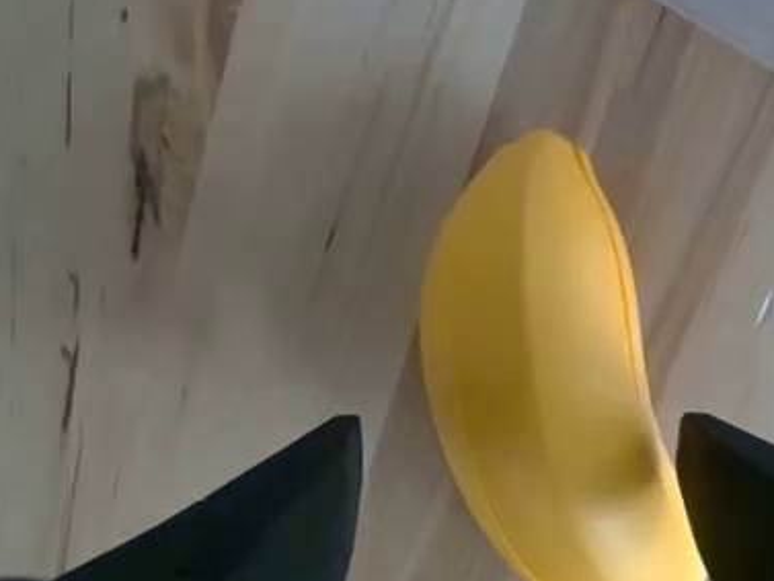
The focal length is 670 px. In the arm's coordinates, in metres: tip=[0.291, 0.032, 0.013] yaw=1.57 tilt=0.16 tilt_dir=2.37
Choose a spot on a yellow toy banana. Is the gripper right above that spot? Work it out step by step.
Yellow toy banana: at (547, 368)
Where the gripper would land: (525, 442)
Error right in the image ≈ 0.002 m
Error up in the image ≈ 0.014 m
Image right, in the arm's axes = (cos(yaw), sin(yaw)) = (cos(1.57), sin(1.57)) = (0.001, 1.000)
Image up, in the arm's axes = (-sin(yaw), cos(yaw)) = (-1.000, 0.001)
Move = error right * image right + error up * image up = 0.002 * (0.001, 1.000) + 0.014 * (-1.000, 0.001) = (-0.014, 0.002) m
Goal = tip + move = (0.291, 0.032) + (-0.014, 0.002) = (0.277, 0.034) m
Length of the move = sqrt((-0.014)^2 + 0.002^2) = 0.014 m
Lined up (within 0.02 m)? 0.014 < 0.02, so yes
